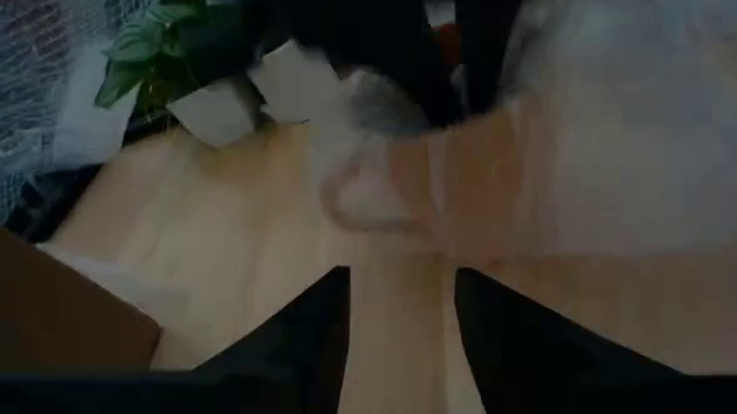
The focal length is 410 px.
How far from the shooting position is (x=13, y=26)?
322mm

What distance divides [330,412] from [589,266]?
0.511 ft

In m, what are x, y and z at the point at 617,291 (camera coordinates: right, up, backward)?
(0.110, -0.037, -0.179)

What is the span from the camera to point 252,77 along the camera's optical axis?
380 mm

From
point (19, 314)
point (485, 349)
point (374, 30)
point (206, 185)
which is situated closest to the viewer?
point (485, 349)

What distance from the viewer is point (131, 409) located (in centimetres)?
3.4

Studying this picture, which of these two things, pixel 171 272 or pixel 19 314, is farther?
pixel 171 272

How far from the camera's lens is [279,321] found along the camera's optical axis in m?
0.072

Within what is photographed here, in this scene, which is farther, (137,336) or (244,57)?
(137,336)

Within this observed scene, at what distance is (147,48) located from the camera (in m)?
0.358

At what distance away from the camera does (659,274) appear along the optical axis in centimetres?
17.6

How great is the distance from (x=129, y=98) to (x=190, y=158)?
92 mm

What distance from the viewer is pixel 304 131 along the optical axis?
39.4 cm

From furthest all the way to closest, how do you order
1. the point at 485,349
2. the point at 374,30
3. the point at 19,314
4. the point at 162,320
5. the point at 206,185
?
the point at 206,185 > the point at 162,320 > the point at 19,314 > the point at 374,30 > the point at 485,349

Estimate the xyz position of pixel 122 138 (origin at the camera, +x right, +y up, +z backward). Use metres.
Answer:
(-0.330, 0.092, -0.538)

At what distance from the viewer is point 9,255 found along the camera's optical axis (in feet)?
0.676

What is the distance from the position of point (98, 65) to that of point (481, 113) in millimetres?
408

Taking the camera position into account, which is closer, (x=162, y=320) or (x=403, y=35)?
(x=403, y=35)

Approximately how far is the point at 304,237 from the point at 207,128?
7.91 inches

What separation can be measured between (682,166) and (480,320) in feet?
0.581

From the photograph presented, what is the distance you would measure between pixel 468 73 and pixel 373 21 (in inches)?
1.52

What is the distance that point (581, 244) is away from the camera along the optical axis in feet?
0.641

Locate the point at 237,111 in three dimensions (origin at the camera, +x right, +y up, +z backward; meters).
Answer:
(-0.132, 0.097, -0.408)
